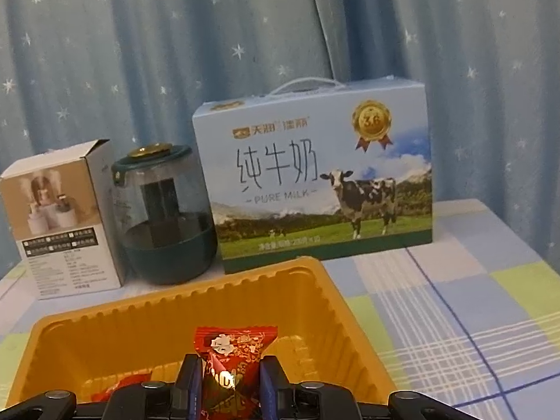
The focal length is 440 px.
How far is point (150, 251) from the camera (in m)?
0.526
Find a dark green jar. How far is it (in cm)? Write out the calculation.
Location: (168, 239)
Edges: (118, 224), (208, 204)
Span in pixels = √((208 − 118)² + (224 − 204)²) = 92 px
Actual span ≈ 11.4 cm
Distance = focal length × actual span / span in pixels = 440 × 11.4 / 92 = 54.5 cm
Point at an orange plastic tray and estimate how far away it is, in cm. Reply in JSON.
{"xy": [78, 351], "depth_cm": 38.7}
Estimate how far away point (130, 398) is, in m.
0.088
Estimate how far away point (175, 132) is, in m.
0.791
